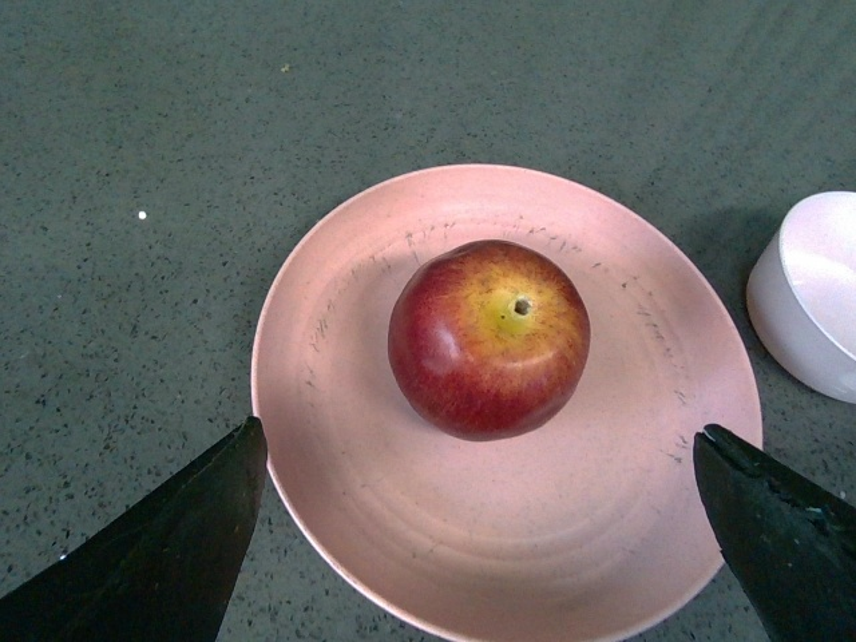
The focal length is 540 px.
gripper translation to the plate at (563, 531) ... 5 cm to the right / 11 cm down / 7 cm forward.
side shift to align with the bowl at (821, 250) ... 22 cm to the right.
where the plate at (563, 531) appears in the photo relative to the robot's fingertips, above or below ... Below.
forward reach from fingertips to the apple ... 8 cm.
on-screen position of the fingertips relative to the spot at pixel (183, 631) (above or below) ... Above.
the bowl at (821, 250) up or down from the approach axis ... Down.
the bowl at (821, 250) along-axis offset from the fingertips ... 20 cm.
